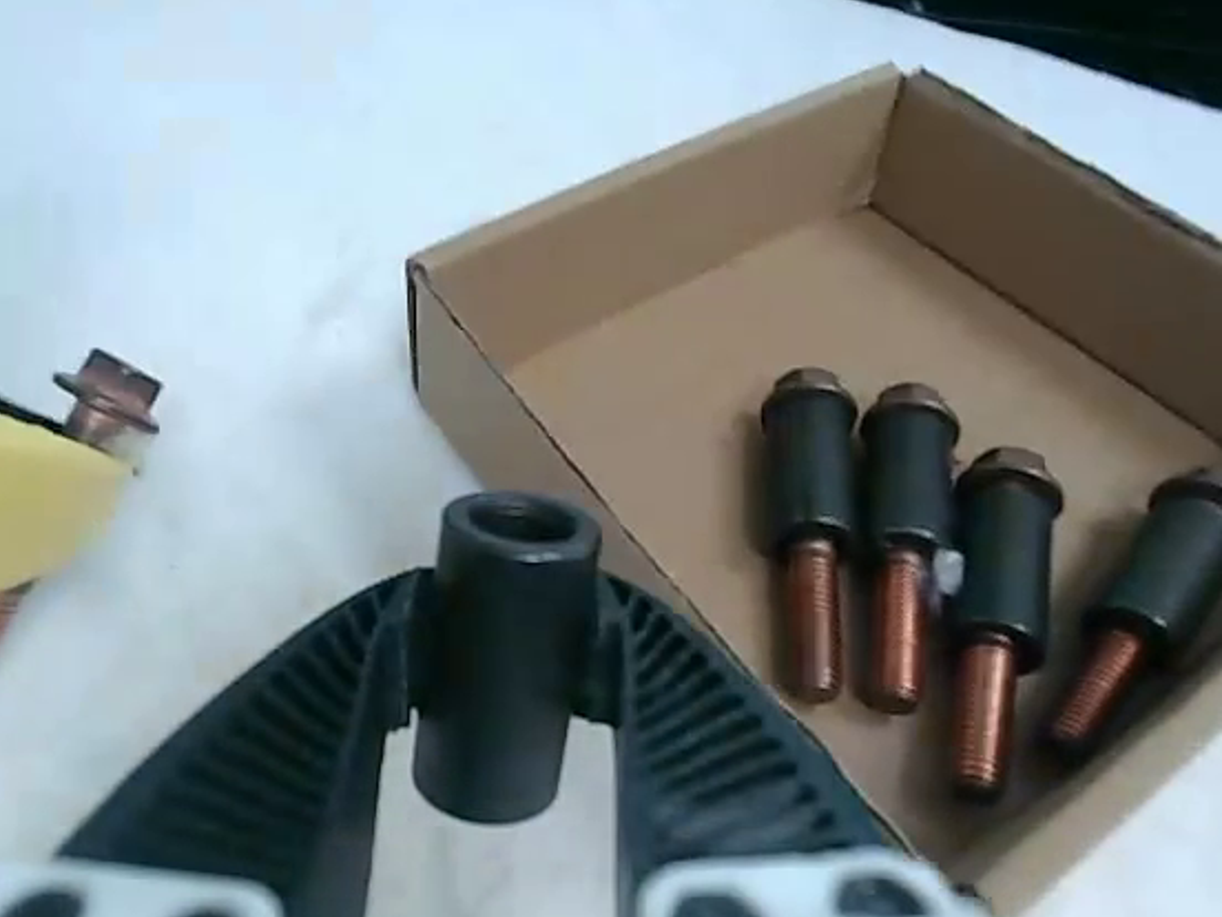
grip width for the short black cylindrical sleeve (meters)	0.021
object length the short black cylindrical sleeve (meters)	0.040
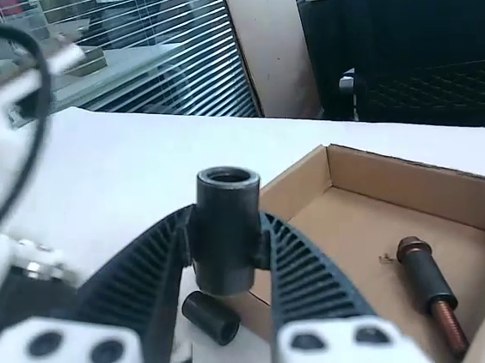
grip width for the upright black sleeve (meters)	0.019
object length the upright black sleeve (meters)	0.039
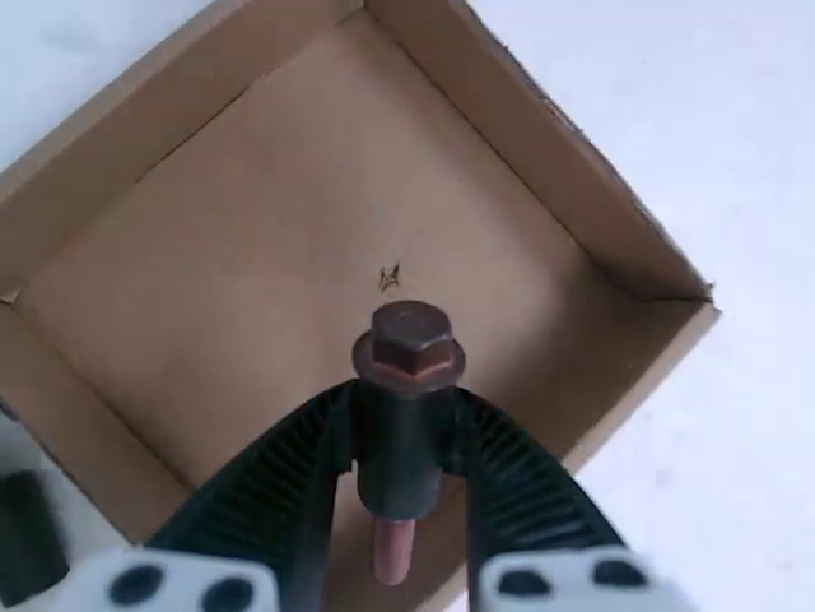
grip width for the rusty bolt (meters)	0.019
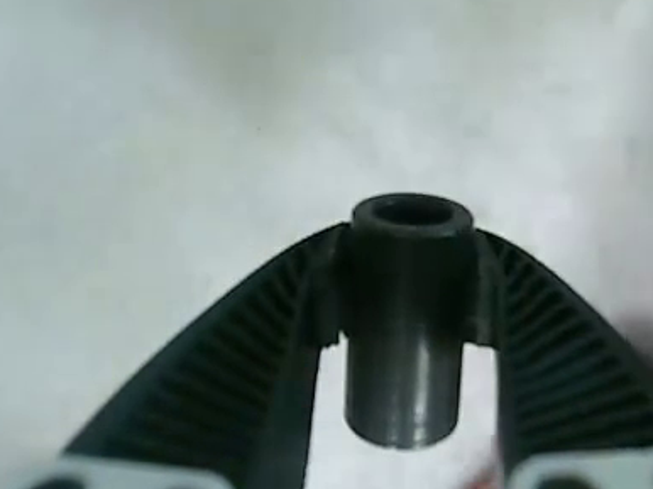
grip width for the black cylindrical sleeve (meters)	0.019
